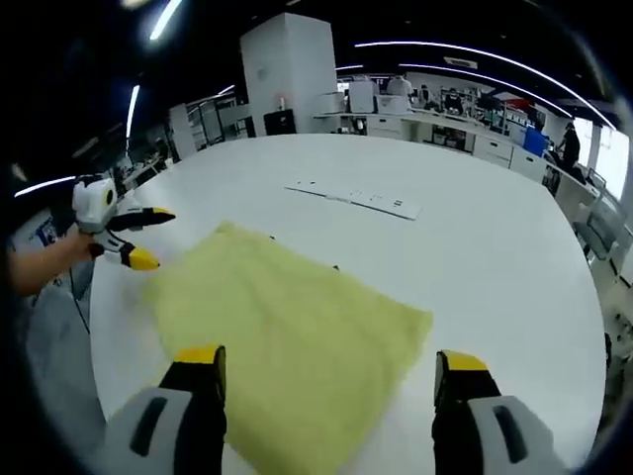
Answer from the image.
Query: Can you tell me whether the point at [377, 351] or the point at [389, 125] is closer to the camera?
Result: point at [377, 351]
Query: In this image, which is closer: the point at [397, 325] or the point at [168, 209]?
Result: point at [397, 325]
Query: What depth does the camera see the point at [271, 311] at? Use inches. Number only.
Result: 8.3
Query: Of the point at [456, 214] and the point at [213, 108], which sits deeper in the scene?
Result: point at [213, 108]
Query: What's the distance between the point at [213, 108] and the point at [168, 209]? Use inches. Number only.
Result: 244.0
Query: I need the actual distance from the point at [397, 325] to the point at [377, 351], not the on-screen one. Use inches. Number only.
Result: 1.4
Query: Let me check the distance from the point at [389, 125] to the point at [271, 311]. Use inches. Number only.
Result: 87.4
